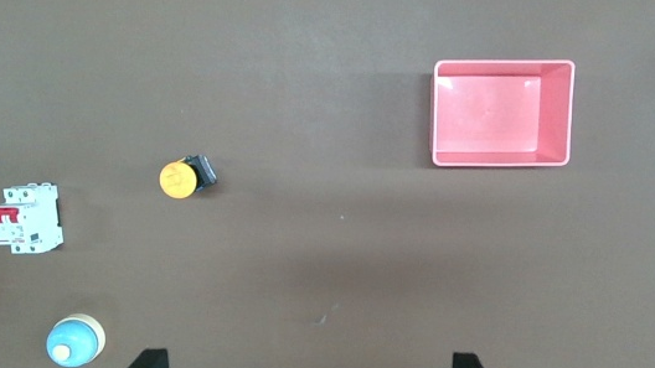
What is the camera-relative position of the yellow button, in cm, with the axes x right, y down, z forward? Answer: (-17.8, -1.2, 50.3)
